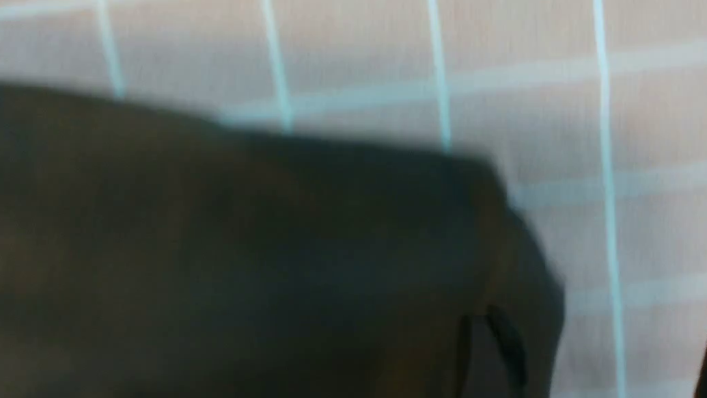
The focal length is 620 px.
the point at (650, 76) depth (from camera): 176mm
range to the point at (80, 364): 195mm
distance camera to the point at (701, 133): 179mm
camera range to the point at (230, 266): 189mm
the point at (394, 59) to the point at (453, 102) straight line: 21mm
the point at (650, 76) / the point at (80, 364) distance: 191mm
